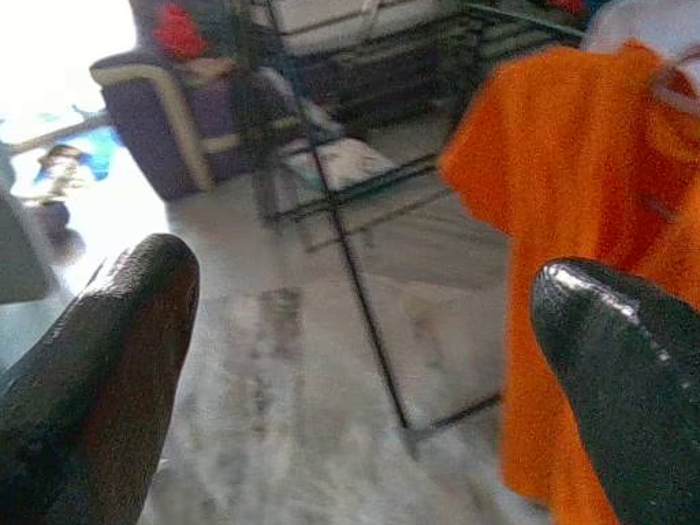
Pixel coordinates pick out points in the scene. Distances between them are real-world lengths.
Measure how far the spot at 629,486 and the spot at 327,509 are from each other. It's about 0.885 metres.
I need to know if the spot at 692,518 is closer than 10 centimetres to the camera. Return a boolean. true
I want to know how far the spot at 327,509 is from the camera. I'd say 0.883 metres.
